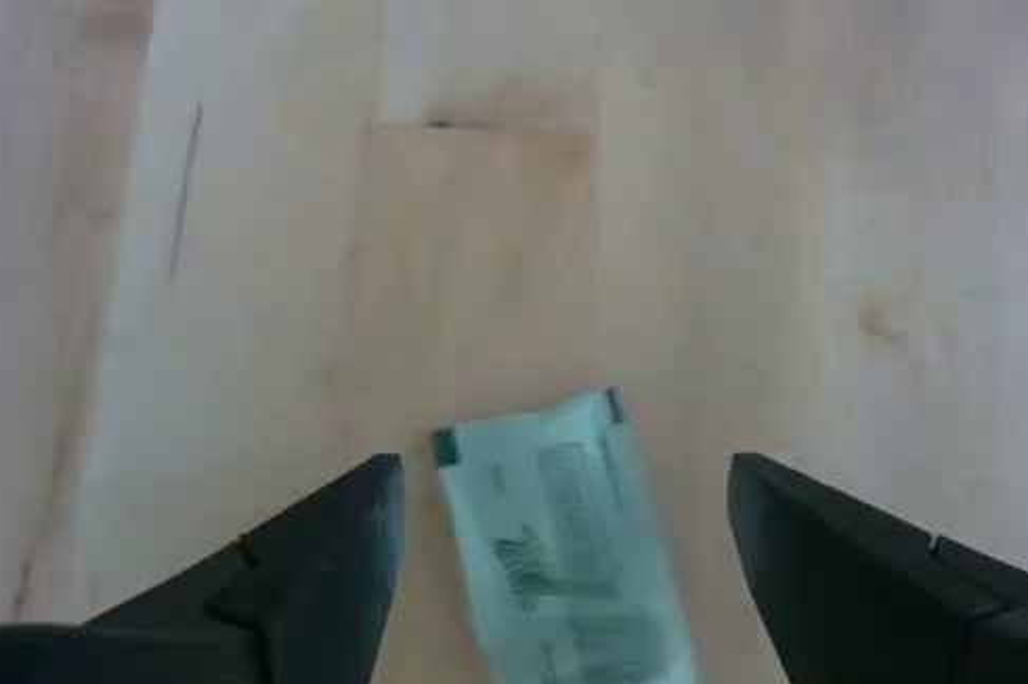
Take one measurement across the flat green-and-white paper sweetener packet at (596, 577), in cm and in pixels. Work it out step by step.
Physical size: about 3.5 cm
Edge pixels: (471, 608), (668, 560)
Apparent size = sqrt((668 - 471)^2 + (608 - 560)^2) = 203 px
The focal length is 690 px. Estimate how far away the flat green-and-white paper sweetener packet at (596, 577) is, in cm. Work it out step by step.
Depth = focal length * physical size / apparent size = 690 * 3.5 / 203 = 11.9 cm
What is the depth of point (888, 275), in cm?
12.7
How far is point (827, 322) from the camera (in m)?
0.126
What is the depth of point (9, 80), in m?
0.130
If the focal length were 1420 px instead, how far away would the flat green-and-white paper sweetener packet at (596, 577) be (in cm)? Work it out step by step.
Depth = focal length * physical size / apparent size = 1420 * 3.5 / 203 = 24.5 cm
